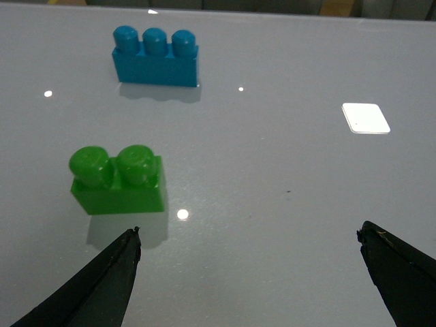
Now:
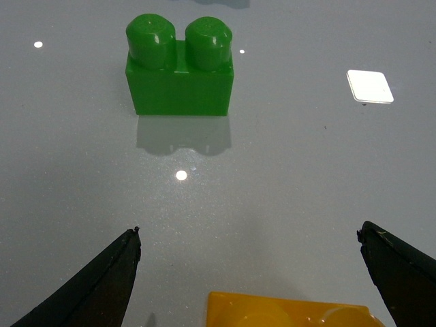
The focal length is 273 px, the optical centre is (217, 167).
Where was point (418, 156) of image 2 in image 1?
[334, 238]
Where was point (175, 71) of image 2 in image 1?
[111, 188]
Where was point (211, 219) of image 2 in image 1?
[141, 310]
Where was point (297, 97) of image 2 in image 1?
[230, 186]
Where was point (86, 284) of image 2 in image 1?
on the gripper
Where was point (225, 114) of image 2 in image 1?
[164, 210]
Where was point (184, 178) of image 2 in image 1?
hidden
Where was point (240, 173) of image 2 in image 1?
[171, 264]
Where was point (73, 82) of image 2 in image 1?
[41, 184]
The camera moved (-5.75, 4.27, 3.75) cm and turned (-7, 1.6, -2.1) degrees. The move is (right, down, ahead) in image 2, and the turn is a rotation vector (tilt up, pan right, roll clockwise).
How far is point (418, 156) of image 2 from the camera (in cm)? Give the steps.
Match in image 1: (334, 238)
Lens distortion: small
Corrected for the turn = (334, 238) rotated by (7, -1.6, 2.1) degrees = (320, 207)
Shift in x = 320 - 418 = -98 px
Pixels from centre = 320 - 217 = 103 px
Depth = (focal length · move right - pixels from centre · move ahead) / shift = (273 · (-5.75) - 103 · 3.75) / (-98) = (-1569.75 - 386.25) / (-98) = -1956 / (-98) = 20.0 cm
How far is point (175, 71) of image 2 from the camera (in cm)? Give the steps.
Match in image 1: (111, 188)
Lens distortion: small
Corrected for the turn = (111, 188) rotated by (7, -1.6, 2.1) degrees = (102, 151)
Shift in y = 151 - 71 = 80 px
Pixels from centre = 151 - 167 = -16 px
Depth = (focal length · move down - pixels from centre · move ahead) / shift = (273 · 4.27 - (-16) · 3.75) / 80 = (1165.71 - (-60)) / 80 = 1225.71 / 80 = 15.3 cm
